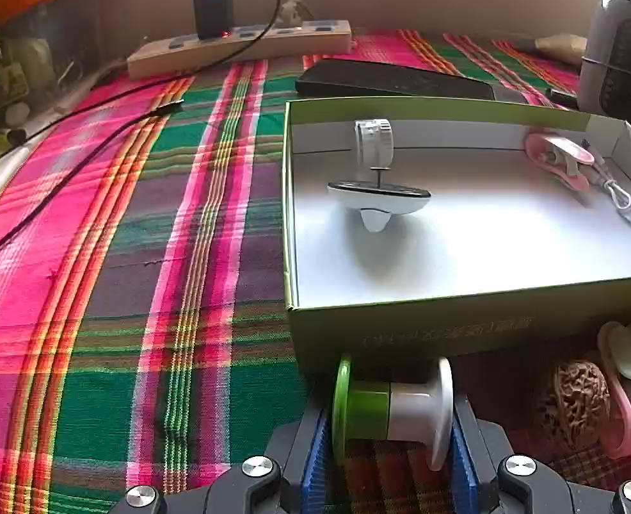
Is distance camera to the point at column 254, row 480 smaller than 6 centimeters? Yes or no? No
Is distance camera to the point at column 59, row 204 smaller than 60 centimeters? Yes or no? Yes
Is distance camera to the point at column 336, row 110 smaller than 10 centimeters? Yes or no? No
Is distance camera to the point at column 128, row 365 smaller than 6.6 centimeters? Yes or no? No
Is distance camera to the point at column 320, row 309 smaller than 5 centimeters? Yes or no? No
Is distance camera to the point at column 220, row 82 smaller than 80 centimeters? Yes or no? Yes
